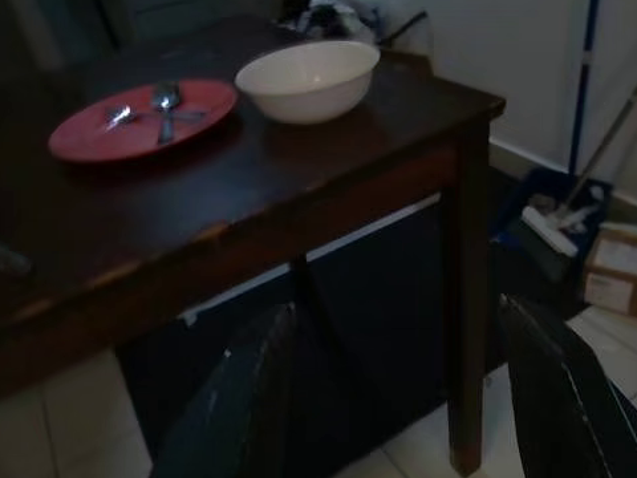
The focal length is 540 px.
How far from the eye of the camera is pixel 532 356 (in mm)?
88

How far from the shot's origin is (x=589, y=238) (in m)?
1.31

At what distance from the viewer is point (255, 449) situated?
0.07m

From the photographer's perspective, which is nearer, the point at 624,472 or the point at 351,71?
the point at 624,472

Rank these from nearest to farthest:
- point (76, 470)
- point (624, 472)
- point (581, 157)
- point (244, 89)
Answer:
point (624, 472)
point (244, 89)
point (76, 470)
point (581, 157)

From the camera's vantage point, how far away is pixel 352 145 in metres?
0.51

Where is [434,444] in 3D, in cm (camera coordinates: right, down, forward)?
(21.6, 38.2, 98.4)

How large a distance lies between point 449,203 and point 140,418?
0.84 meters

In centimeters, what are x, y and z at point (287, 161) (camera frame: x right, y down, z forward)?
(-2.8, -7.2, 50.4)

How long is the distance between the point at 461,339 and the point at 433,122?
343mm

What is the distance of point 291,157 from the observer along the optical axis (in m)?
0.51

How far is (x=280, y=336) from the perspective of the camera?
0.09 metres

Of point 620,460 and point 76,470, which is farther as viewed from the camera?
point 76,470

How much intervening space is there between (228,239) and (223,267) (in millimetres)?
30

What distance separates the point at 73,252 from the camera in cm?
43.9

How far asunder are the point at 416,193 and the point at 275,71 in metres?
0.23

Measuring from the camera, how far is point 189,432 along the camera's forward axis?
2.89 inches

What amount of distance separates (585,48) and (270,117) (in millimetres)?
1069

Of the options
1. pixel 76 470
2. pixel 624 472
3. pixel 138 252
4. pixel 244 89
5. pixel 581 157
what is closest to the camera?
pixel 624 472

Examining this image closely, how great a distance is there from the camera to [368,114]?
1.817 ft

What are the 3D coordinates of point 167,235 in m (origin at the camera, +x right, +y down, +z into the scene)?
(-0.120, -0.003, 0.440)

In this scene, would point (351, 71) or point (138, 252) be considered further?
point (351, 71)

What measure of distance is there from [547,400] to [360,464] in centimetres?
97.3
